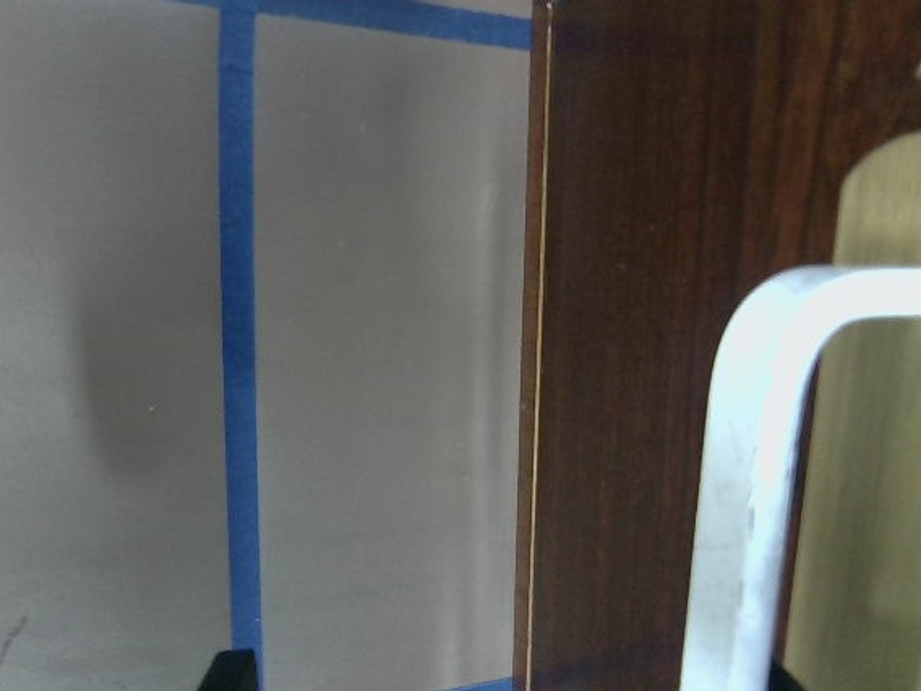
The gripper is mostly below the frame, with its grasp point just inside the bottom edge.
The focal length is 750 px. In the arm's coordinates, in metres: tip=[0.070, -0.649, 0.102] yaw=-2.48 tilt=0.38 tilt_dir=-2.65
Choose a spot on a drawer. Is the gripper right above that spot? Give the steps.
Drawer: at (629, 356)
Going straight down, the gripper lands at: (346, 509)
Gap right in the image ~ 0.071 m
Gap up in the image ~ 0.056 m
Image right, in the arm's axes = (cos(yaw), sin(yaw)) = (cos(-2.48), sin(-2.48)) = (-0.789, -0.614)
Image up, in the arm's axes = (-sin(yaw), cos(yaw)) = (0.614, -0.789)
Move = gap right * image right + gap up * image up = 0.071 * (-0.789, -0.614) + 0.056 * (0.614, -0.789) = (-0.022, -0.088) m
Target = tip + move = (0.070, -0.649) + (-0.022, -0.088) = (0.048, -0.737) m
Length of the move = sqrt((-0.022)**2 + (-0.088)**2) = 0.091 m
Lined up (within 0.02 m)? 0.091 >= 0.02, so no
